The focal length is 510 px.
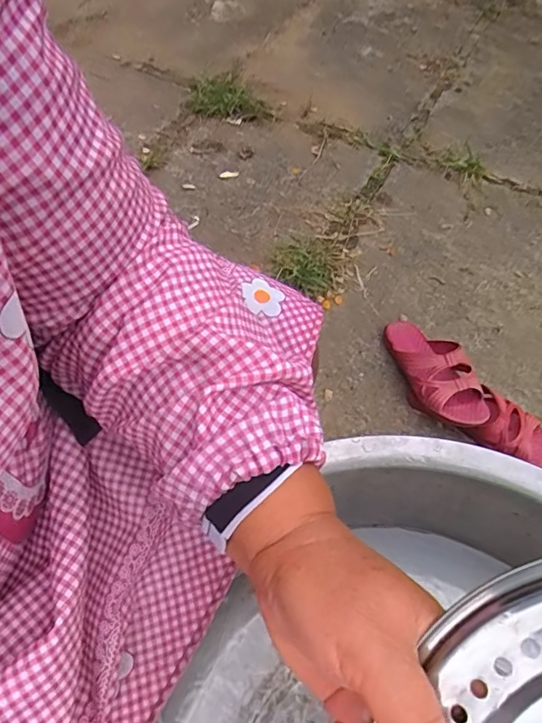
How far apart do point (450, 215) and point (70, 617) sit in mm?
1115

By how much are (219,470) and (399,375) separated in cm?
70.4

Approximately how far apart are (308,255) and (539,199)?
1.840 ft

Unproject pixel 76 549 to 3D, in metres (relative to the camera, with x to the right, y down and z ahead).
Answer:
(-0.116, 0.112, 0.303)

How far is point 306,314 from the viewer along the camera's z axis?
1.235 feet

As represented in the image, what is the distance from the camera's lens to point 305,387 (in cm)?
28.3

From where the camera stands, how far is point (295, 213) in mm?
1146

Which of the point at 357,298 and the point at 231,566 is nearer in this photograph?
the point at 231,566

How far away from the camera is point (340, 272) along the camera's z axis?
3.402 feet

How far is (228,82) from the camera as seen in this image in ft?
4.989

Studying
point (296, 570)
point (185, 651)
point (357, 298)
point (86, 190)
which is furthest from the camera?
point (357, 298)

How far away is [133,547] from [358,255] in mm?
859

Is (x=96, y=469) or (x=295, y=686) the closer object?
(x=96, y=469)

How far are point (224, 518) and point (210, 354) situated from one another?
82 mm

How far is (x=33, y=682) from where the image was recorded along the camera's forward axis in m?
0.269

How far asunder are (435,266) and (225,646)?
2.742 ft

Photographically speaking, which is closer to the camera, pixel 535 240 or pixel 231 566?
pixel 231 566

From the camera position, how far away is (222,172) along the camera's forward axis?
123.7cm

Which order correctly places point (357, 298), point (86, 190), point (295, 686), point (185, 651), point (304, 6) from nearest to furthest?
point (86, 190), point (185, 651), point (295, 686), point (357, 298), point (304, 6)

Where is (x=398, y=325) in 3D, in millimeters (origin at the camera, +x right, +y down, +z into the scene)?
(237, -66, 941)

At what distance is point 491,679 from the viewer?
0.186 metres

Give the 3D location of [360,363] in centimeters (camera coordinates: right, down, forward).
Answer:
(16.4, 0.3, 92.3)

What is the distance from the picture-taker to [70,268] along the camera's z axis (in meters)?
0.254
